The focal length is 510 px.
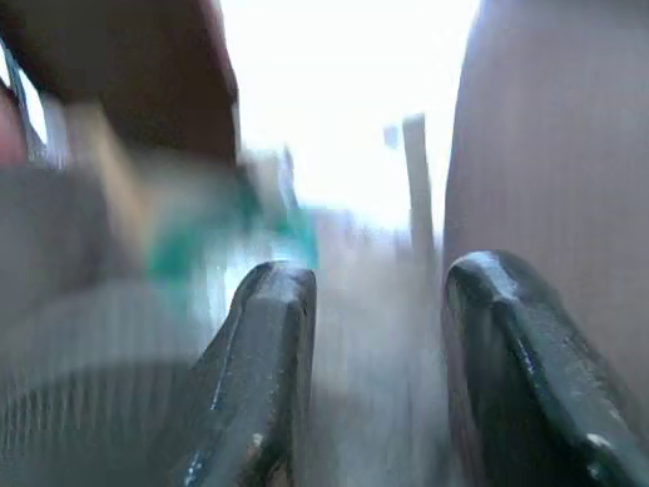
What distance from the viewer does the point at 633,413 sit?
55mm

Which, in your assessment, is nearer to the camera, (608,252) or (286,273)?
(286,273)

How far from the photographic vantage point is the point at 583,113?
1.068ft

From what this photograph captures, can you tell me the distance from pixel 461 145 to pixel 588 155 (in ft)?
0.332

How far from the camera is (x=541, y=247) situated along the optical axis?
261mm

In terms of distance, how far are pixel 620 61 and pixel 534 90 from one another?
0.237ft

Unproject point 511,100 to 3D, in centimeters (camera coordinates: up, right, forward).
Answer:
(10.6, 13.9, 36.9)

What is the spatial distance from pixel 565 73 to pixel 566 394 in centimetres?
37.6

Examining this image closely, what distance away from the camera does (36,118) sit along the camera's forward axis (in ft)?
2.823

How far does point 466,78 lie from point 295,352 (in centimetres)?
43.6

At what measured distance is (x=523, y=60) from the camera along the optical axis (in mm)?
407

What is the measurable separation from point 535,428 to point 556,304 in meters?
0.021

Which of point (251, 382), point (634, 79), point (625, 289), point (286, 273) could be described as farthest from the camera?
point (634, 79)

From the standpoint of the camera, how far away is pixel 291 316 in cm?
7.2

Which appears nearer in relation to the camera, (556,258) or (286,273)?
(286,273)

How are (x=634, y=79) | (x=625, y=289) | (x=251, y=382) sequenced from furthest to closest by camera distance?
(x=634, y=79) → (x=625, y=289) → (x=251, y=382)

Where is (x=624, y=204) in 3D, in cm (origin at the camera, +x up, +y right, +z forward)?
(2.1, 16.0, 26.1)

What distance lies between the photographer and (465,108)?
1.348ft

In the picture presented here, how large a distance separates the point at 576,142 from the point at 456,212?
0.085 metres

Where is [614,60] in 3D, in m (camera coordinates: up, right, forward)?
(0.138, 0.219, 0.371)

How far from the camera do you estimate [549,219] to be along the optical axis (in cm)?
27.1

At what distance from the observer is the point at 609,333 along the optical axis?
225 millimetres

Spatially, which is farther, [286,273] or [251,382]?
[286,273]
